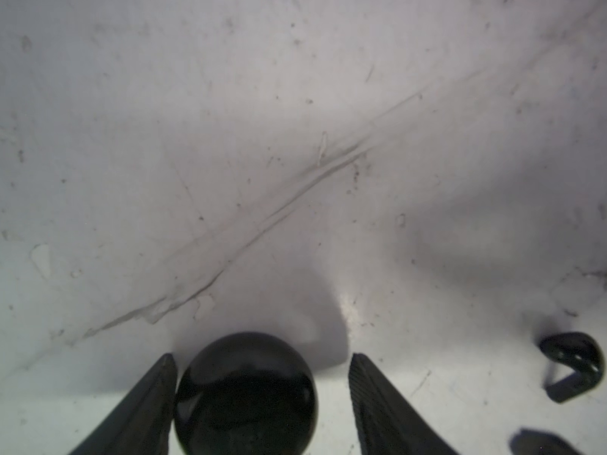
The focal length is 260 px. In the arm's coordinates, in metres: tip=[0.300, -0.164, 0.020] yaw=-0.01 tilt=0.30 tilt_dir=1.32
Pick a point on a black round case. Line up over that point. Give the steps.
Black round case: at (245, 393)
Going straight down, the gripper lands at: (266, 368)
Gap right in the image ≈ -0.008 m
Gap up in the image ≈ 0.003 m
Image right, in the arm's axes = (cos(yaw), sin(yaw)) = (cos(-0.01), sin(-0.01)) = (1.000, -0.010)
Image up, in the arm's axes = (-sin(yaw), cos(yaw)) = (0.010, 1.000)
Move = gap right × image right + gap up × image up = -0.008 × (1.000, -0.010) + 0.003 × (0.010, 1.000) = (-0.008, 0.003) m
New position = tip + move = (0.300, -0.164) + (-0.008, 0.003) = (0.292, -0.161) m
Length of the move = √((-0.008)² + 0.003²) = 0.009 m
Lined up before the move (within 0.02 m)? 0.009 < 0.02, so yes
